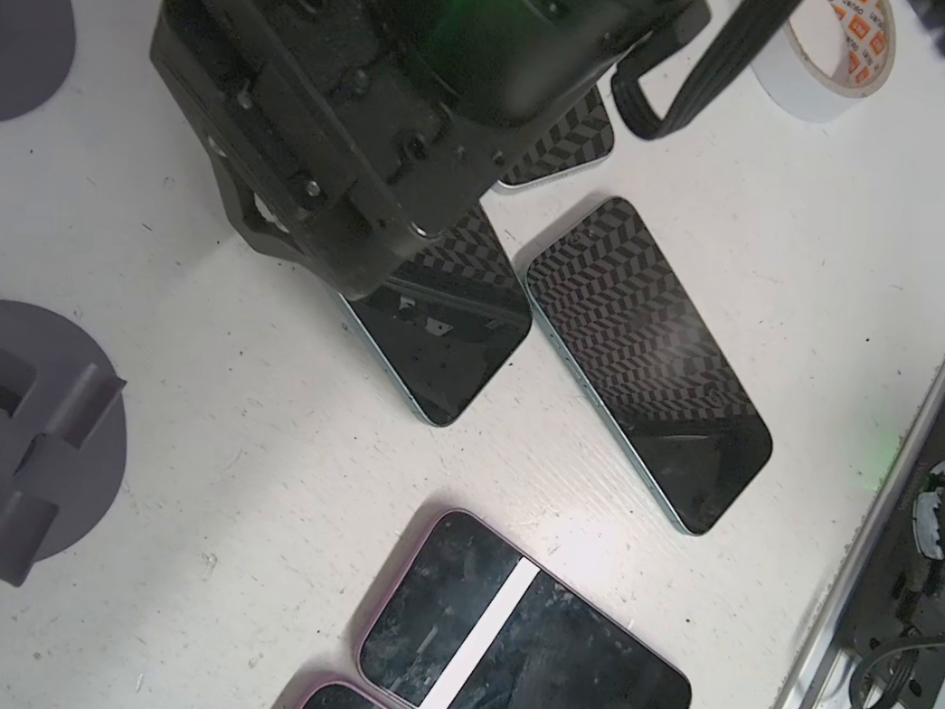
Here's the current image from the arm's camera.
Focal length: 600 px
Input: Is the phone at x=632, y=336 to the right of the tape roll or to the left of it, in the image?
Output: left
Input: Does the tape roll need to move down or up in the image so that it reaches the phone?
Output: down
